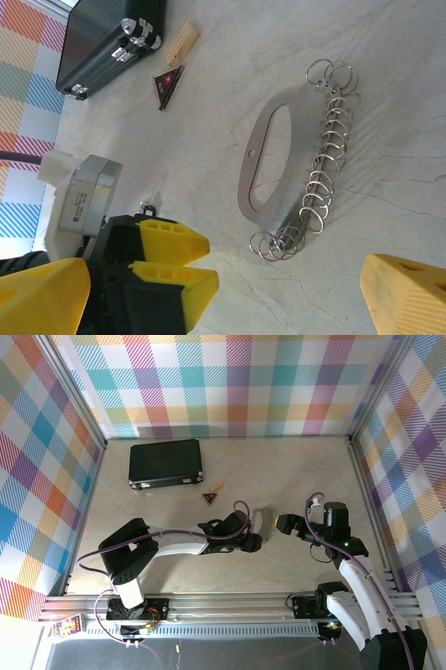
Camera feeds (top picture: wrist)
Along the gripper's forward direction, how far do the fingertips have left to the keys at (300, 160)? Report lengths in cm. 14.8
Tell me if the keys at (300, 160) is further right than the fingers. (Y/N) Y
